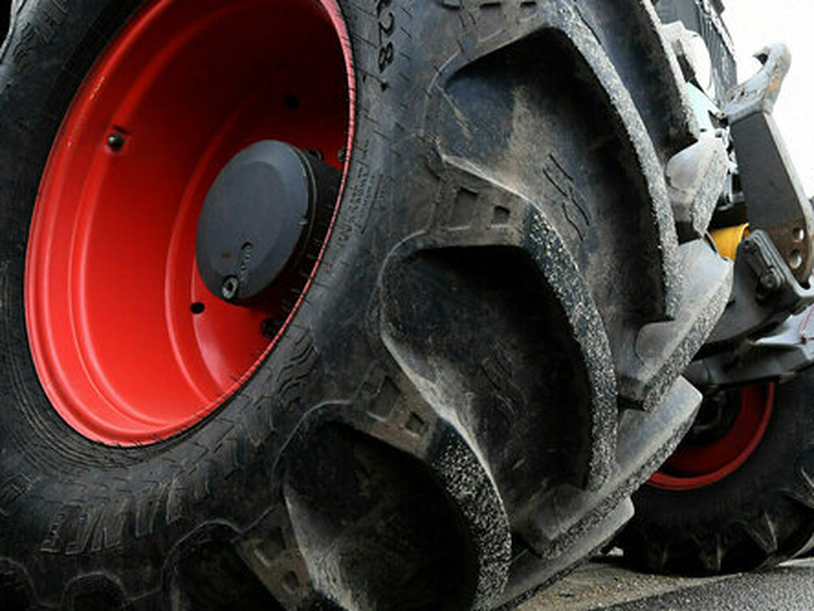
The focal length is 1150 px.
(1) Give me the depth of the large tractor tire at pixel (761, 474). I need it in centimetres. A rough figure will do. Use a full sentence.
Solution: The large tractor tire at pixel (761, 474) sits 405 centimetres from the camera.
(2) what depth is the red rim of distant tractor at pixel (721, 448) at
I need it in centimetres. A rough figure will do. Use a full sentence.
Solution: In this image, the depth of the red rim of distant tractor at pixel (721, 448) is roughly 424 centimetres.
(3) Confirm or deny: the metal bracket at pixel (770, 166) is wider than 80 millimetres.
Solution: yep
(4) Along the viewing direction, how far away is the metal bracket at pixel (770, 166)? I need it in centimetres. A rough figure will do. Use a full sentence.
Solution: The z-distance from the camera to the metal bracket at pixel (770, 166) is 355 centimetres.
